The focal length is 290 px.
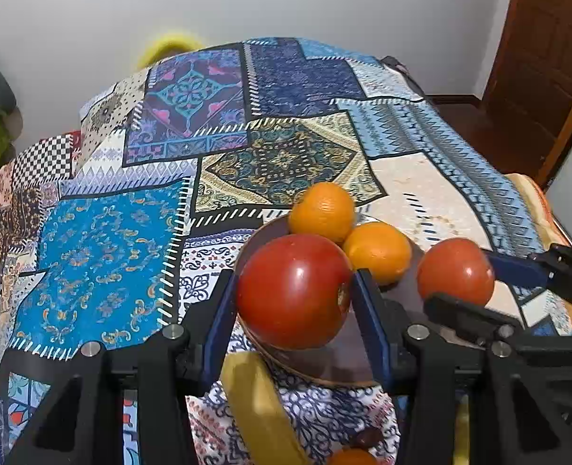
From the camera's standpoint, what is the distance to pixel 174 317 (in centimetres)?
23.6

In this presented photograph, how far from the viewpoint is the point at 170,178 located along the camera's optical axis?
0.38 meters

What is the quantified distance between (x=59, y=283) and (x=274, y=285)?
0.29 m

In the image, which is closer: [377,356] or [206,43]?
[377,356]

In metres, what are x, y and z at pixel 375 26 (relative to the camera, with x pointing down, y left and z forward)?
(-1.073, -0.467, 1.199)

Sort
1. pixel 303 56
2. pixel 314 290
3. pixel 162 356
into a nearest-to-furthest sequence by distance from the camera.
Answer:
1. pixel 162 356
2. pixel 314 290
3. pixel 303 56

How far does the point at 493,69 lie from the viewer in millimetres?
1468

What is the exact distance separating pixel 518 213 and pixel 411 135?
0.21m

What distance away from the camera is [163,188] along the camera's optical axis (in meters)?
0.37

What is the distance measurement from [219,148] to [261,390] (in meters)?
0.33

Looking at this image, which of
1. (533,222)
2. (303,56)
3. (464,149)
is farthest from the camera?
(303,56)

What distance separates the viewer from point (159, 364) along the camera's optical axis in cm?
6.5

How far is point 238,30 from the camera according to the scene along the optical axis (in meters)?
1.06

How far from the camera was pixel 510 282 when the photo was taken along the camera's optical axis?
5.47 inches

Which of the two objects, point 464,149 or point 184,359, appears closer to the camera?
point 184,359

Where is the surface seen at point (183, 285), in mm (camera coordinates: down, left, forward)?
(50, 94, 253)

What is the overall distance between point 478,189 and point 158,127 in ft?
1.57

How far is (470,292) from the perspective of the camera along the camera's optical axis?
12.9 cm

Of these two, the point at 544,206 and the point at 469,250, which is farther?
the point at 544,206

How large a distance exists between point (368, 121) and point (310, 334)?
0.42 metres

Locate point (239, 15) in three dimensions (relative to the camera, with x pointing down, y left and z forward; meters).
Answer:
(-0.937, 0.217, 1.004)

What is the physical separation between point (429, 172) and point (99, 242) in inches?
17.06

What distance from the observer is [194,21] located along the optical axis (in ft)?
3.16
